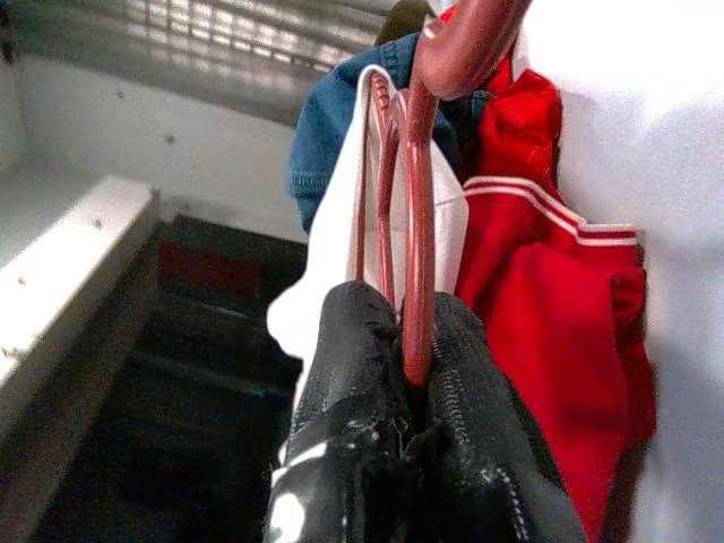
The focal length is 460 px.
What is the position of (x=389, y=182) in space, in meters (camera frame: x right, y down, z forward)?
(0.008, -0.027, 0.148)

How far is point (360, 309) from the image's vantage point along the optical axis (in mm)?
77

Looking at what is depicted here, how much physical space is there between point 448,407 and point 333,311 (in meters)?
0.026

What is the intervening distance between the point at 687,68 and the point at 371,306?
0.189 meters

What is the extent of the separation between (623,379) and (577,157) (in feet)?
0.454

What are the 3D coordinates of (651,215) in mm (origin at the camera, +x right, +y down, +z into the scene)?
(117, -21, 186)

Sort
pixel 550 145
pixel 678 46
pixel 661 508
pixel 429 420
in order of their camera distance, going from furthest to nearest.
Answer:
pixel 550 145 → pixel 678 46 → pixel 661 508 → pixel 429 420

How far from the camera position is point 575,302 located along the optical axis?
171mm

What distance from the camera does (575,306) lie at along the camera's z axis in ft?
0.558

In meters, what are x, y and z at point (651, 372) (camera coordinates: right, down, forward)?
(0.105, 0.038, 0.166)

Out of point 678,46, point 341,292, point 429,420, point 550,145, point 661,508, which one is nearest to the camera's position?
point 429,420

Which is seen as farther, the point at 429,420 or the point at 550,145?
the point at 550,145

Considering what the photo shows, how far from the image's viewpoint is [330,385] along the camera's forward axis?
0.063 meters

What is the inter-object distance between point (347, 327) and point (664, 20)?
0.741 feet

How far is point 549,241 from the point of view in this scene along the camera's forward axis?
0.221 metres

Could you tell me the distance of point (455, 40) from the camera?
0.055m

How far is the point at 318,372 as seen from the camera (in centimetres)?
6.7

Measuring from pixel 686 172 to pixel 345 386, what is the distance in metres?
0.175

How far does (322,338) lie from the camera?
74 millimetres

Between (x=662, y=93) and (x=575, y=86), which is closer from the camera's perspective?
(x=662, y=93)

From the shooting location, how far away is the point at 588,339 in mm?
165

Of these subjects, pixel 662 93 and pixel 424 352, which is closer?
pixel 424 352

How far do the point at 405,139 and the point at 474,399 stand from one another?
4.1 cm
